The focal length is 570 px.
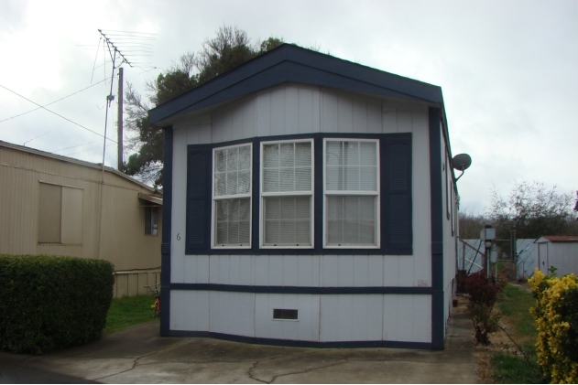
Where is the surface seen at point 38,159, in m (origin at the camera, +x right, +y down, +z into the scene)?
(-5.65, -0.75, 12.91)

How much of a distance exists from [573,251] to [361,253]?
1504 cm

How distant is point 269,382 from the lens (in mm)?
6035

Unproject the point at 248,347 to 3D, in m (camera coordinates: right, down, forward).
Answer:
(-0.56, 2.14, 7.91)

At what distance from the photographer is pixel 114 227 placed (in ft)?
51.6

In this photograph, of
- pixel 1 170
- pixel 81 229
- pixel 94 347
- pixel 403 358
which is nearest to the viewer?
pixel 403 358

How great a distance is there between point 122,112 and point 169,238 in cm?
1475

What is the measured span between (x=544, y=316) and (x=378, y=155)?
129 inches

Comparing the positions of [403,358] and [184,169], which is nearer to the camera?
[403,358]

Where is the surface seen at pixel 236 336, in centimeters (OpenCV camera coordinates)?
(-75, 207, 824)

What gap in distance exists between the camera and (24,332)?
25.4 feet

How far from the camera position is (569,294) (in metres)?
4.77

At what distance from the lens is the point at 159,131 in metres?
26.3

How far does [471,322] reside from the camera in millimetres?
10430

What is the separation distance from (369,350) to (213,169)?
11.5ft

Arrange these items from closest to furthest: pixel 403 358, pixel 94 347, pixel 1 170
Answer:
pixel 403 358 → pixel 94 347 → pixel 1 170

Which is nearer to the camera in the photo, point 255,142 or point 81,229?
point 255,142

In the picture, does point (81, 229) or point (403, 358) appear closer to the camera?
point (403, 358)

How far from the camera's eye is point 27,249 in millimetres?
12578

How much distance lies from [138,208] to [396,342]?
11108mm

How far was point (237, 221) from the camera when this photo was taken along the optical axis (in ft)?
27.7

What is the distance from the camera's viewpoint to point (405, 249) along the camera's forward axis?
25.2 ft

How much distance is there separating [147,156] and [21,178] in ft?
46.1
